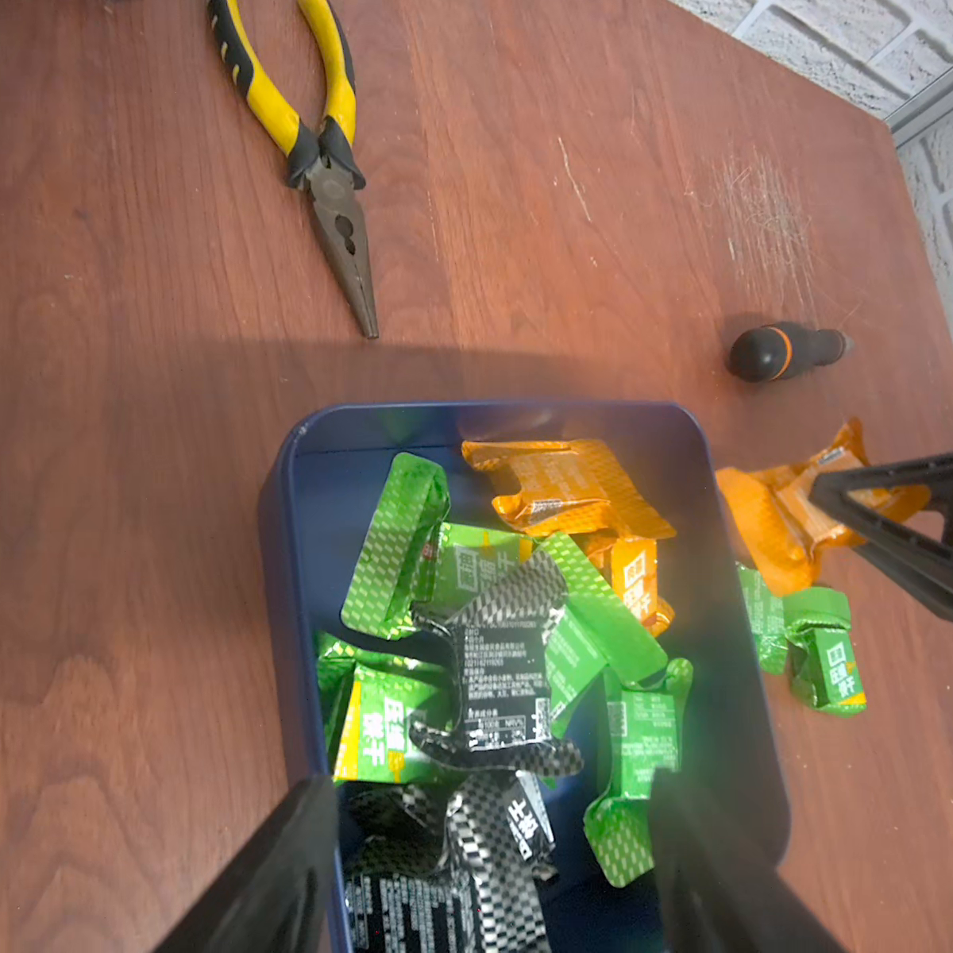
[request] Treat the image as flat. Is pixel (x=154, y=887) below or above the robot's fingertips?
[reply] below
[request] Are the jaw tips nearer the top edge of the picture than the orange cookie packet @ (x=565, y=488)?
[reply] no
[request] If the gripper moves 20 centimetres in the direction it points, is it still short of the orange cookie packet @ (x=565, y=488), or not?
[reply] no
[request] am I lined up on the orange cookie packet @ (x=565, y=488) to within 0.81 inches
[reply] no
